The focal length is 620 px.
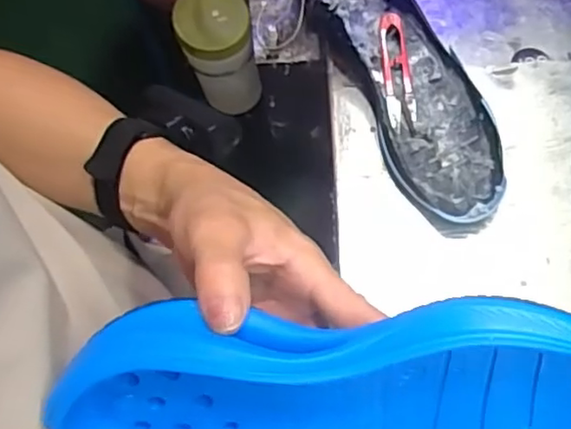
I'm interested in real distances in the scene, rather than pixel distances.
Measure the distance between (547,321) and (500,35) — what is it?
0.37 metres

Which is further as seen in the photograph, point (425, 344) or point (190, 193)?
point (190, 193)

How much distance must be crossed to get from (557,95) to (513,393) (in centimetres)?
32.5

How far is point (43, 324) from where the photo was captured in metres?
0.33

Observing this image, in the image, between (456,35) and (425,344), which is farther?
(456,35)

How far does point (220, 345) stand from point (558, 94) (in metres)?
0.39

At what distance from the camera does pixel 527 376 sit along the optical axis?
0.28m

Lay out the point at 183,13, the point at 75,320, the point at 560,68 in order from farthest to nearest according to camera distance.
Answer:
the point at 183,13
the point at 560,68
the point at 75,320

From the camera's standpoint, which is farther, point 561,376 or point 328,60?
point 328,60

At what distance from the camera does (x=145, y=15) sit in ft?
6.20

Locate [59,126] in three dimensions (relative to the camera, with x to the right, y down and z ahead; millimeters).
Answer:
(-147, -57, 427)

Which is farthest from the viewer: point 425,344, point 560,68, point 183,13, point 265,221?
point 183,13

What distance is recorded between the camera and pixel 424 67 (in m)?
0.53

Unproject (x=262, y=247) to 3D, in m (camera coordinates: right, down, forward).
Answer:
(-0.011, 0.018, 0.331)

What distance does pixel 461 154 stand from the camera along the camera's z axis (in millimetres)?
502

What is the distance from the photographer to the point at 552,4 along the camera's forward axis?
0.56 meters

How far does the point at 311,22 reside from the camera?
2.100 feet

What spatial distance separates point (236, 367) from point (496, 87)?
374 mm

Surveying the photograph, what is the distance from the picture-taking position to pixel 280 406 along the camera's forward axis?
30.4cm

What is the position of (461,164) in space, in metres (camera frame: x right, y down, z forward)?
(0.144, -0.041, 0.500)

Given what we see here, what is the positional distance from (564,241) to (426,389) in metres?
0.25

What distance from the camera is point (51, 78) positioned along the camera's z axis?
458mm

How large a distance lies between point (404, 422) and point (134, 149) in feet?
0.76
